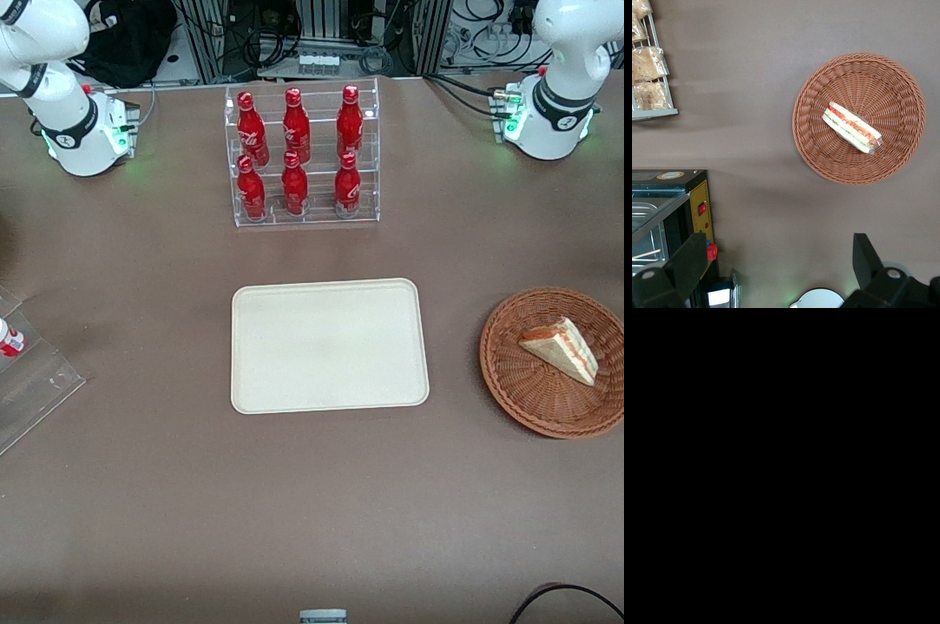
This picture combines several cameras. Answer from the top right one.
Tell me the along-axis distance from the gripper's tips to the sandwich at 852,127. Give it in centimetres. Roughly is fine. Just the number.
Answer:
37
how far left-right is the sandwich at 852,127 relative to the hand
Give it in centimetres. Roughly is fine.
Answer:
12 to the right
